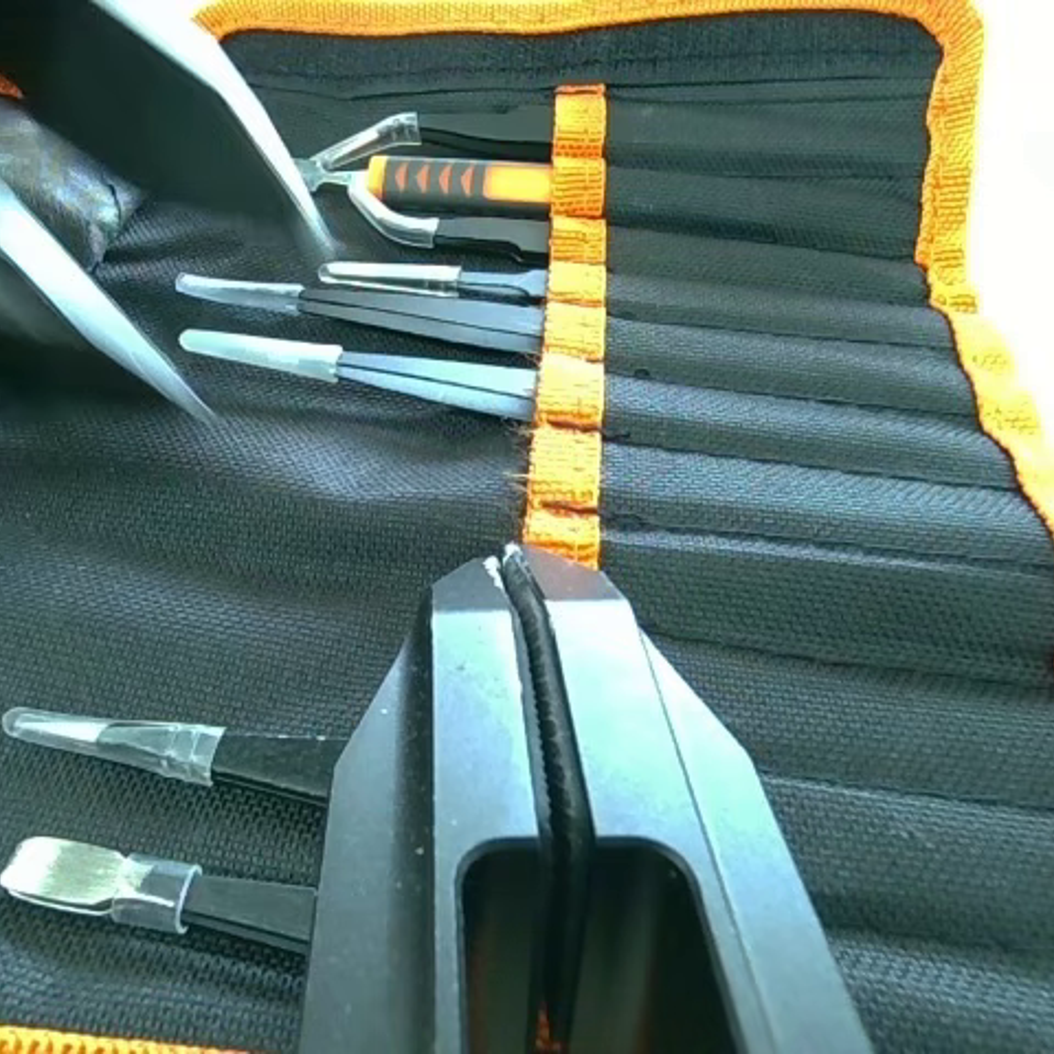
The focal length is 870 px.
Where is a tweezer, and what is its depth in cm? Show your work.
Location: (477, 323)
Edge pixels: (175, 289), (542, 332)
Span in the image = sqrt((542 - 175)**2 + (332 - 289)**2) = 370 px
Real span ~ 6.5 cm
Distance from the camera = focal length * real span / span in the image = 870 * 6.5 / 370 = 15.3 cm
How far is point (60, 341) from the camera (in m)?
0.117
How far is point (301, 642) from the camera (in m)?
0.109
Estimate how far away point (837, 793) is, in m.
0.094
